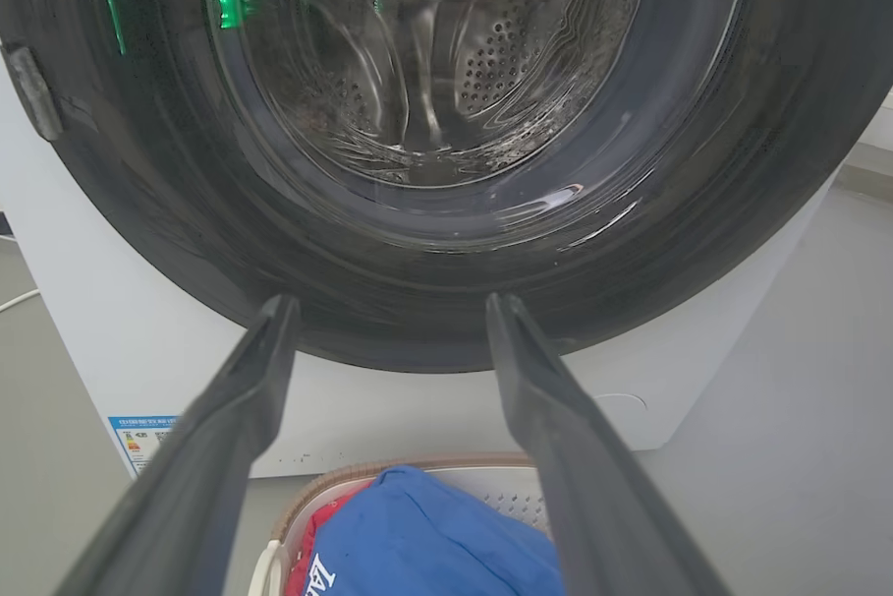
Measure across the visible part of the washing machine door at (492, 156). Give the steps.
Actual span ≈ 46.6 cm
Edges: (59, 156), (845, 156)
Apparent span = 845 - 59 = 786 px
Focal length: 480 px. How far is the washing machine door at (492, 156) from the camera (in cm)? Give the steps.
Depth = focal length * actual span / apparent span = 480 * 46.6 / 786 = 28.5 cm
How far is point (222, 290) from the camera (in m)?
0.326
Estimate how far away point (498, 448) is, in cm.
53.3
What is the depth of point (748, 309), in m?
0.437
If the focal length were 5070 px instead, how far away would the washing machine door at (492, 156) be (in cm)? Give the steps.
Depth = focal length * actual span / apparent span = 5070 * 46.6 / 786 = 300.6 cm
